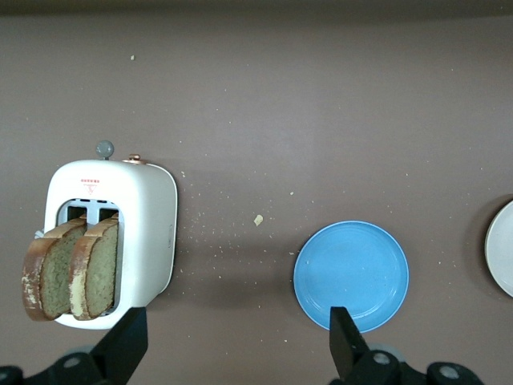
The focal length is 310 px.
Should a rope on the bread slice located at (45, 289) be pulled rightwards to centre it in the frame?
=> yes
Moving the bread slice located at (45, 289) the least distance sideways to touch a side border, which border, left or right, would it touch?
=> left
